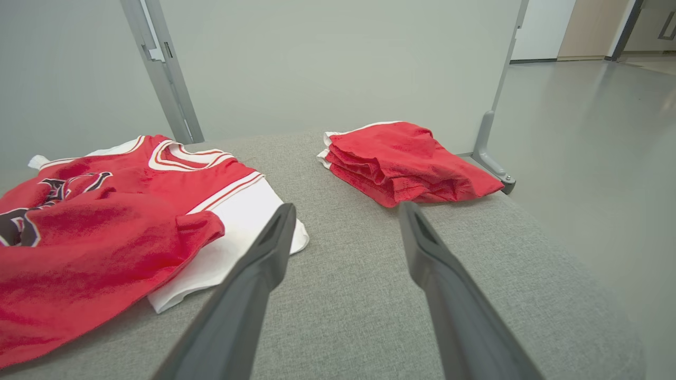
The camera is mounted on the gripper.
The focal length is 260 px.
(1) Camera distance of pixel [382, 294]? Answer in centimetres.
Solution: 20.6 centimetres
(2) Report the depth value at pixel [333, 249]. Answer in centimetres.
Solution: 24.0 centimetres
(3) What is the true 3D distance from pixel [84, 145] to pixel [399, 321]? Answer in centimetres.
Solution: 89.3 centimetres
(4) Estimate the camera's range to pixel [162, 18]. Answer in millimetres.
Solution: 573 millimetres
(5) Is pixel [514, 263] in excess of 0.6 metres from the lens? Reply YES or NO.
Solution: NO
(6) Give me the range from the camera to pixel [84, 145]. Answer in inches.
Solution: 26.3 inches
